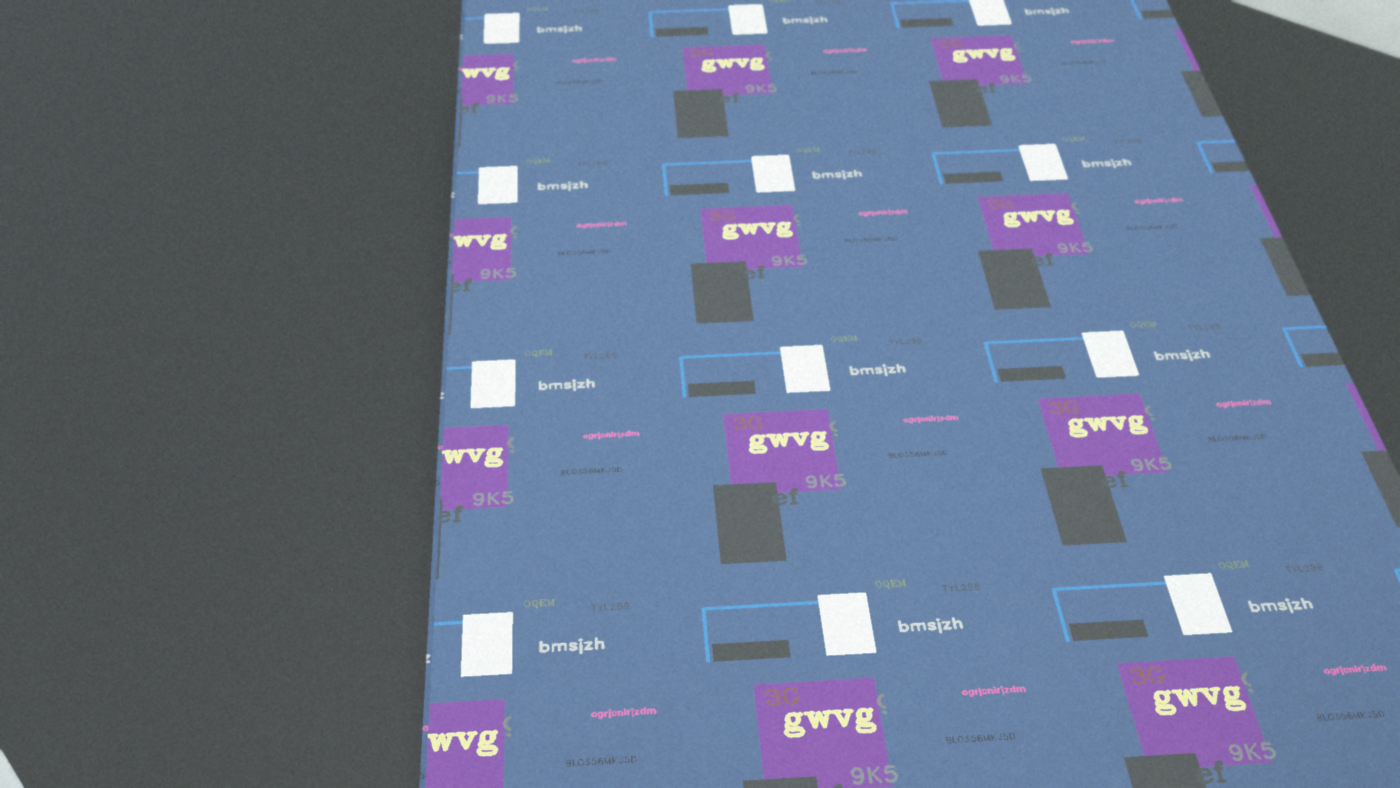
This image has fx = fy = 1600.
The spot at pixel (1172, 582) closer than 11 cm to the lens? Reply YES or NO.
Answer: NO
The spot at pixel (540, 601) closer than 10 cm to the lens? Reply YES or NO.
Answer: NO
The spot at pixel (1263, 485) closer than 35 cm to the lens? Reply YES or NO.
Answer: YES
